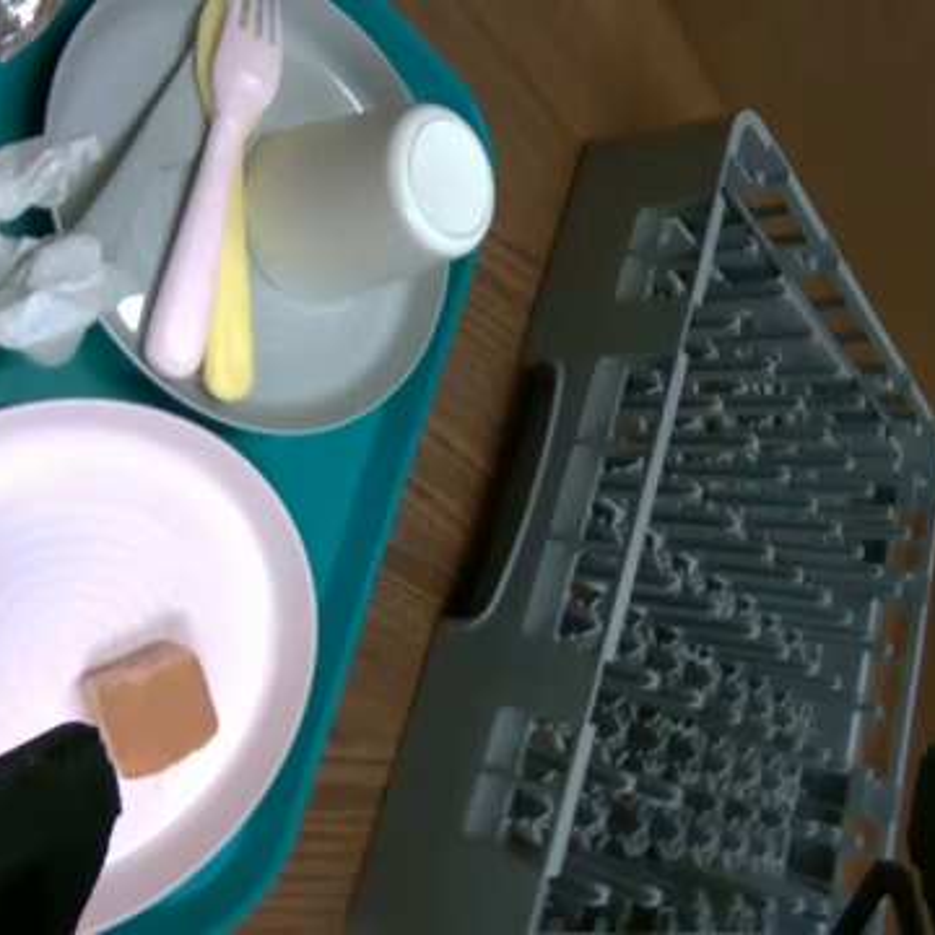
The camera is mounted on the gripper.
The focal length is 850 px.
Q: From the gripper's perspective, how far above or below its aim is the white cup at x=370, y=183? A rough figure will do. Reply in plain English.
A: Relative to where the jaws point in the wrist view, the white cup at x=370, y=183 is 31 mm up.
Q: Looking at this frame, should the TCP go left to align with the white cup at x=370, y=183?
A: Yes
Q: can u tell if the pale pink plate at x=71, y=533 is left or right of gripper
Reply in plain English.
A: Aligning the TCP with the pale pink plate at x=71, y=533 requires a shift to the left.
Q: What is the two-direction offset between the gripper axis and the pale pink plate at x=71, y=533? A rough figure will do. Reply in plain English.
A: The sideways and vertical offset from the gripper's axis to the pale pink plate at x=71, y=533 is 158 mm left and 81 mm down.
